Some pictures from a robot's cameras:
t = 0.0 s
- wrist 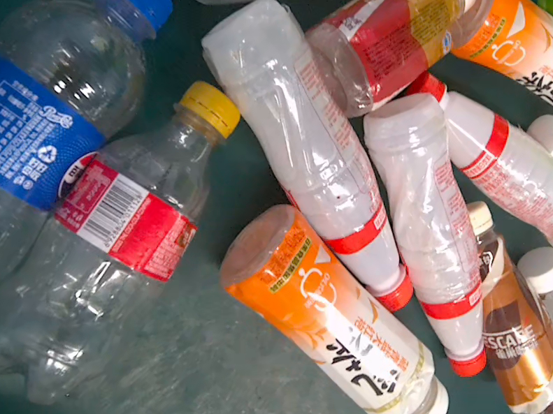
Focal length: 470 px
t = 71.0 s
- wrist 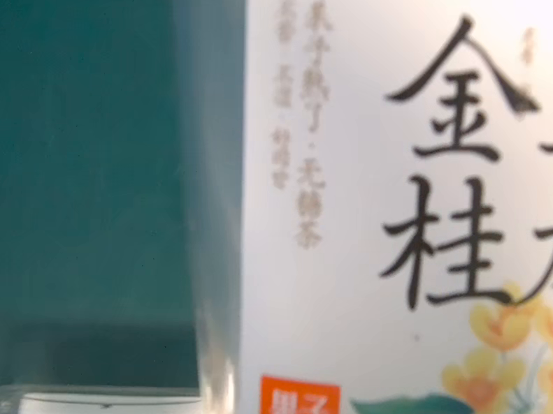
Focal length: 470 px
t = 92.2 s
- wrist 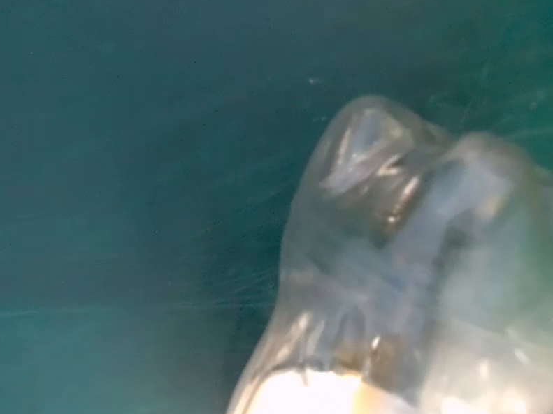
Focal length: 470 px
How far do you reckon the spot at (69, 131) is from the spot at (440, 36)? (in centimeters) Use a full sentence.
The vector from the spot at (69, 131) to the spot at (440, 36) has a length of 9.2 cm.
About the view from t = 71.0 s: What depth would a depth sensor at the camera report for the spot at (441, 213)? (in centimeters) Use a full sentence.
Along the camera's viewing axis, the spot at (441, 213) is 5.9 cm out.
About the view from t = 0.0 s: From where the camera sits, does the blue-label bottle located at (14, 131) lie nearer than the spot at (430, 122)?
Yes
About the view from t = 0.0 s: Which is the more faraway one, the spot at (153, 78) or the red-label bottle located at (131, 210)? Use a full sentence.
Of the two, the spot at (153, 78) and the red-label bottle located at (131, 210), the farther is the spot at (153, 78).
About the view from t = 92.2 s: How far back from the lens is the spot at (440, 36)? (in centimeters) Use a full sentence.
The spot at (440, 36) appears at a camera distance of 10.9 cm.
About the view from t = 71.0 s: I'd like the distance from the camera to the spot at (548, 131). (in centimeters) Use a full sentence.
The camera sees the spot at (548, 131) at a depth of 5.4 cm.
